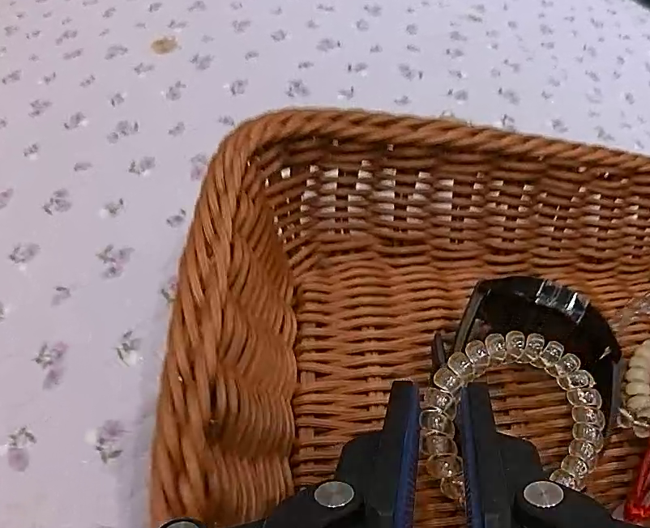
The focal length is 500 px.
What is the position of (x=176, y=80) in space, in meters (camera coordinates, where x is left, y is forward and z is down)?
(0.099, 0.293, -0.113)

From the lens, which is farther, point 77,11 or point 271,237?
point 77,11

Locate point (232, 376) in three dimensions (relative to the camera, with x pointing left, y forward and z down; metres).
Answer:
(0.026, 0.130, 0.029)

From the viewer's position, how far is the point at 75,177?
234 millimetres

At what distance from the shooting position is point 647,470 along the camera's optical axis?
0.448 feet

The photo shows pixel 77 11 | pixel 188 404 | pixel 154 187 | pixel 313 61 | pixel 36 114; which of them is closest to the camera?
pixel 188 404

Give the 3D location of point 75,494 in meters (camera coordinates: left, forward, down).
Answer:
(0.089, 0.143, 0.075)

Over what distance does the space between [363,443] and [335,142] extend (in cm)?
12.1

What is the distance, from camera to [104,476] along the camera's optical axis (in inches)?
5.86

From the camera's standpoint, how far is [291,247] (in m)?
0.201

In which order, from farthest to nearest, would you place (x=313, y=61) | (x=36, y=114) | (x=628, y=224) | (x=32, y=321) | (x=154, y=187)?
(x=313, y=61)
(x=36, y=114)
(x=154, y=187)
(x=628, y=224)
(x=32, y=321)

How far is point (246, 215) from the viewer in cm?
16.0

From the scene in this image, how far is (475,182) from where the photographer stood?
19.7 cm

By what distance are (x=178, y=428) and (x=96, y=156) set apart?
0.187 m

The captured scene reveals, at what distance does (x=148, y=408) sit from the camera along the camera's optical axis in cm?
16.7

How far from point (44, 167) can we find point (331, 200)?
0.162m

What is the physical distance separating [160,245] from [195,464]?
0.129 meters

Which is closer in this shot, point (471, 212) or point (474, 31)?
point (471, 212)

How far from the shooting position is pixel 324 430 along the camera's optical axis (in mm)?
164

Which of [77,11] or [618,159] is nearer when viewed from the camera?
[618,159]

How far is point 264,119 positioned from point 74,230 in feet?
0.353

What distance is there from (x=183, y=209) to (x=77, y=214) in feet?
0.178

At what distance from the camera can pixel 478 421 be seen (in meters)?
0.095
